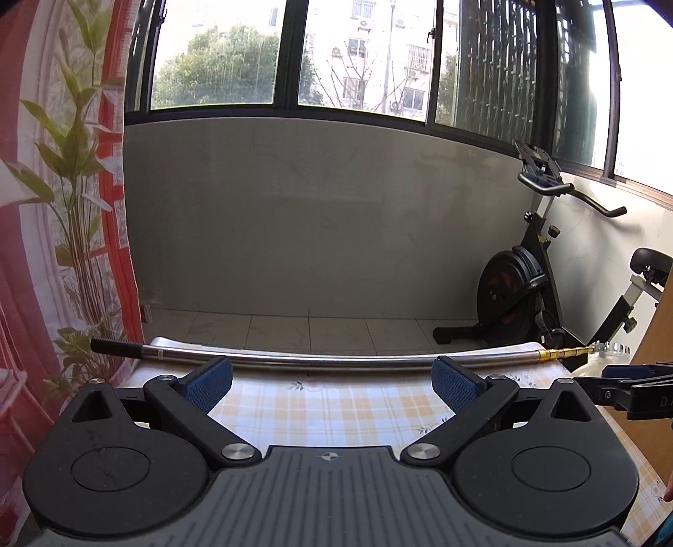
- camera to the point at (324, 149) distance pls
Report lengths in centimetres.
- ~133cm
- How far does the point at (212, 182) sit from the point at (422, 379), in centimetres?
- ~126cm
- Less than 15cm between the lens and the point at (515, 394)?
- yes
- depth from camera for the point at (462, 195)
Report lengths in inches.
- ~57in
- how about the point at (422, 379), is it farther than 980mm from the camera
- no
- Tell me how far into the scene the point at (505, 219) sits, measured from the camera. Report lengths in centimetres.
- ~151cm
